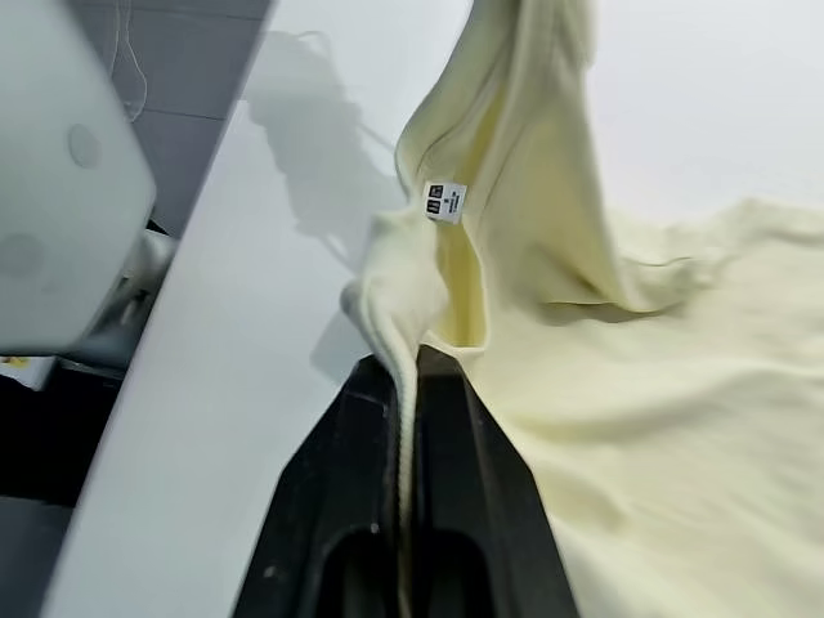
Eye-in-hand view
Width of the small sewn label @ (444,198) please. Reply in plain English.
A grasp on the small sewn label @ (444,198) requires a jaw opening of about 14 mm.
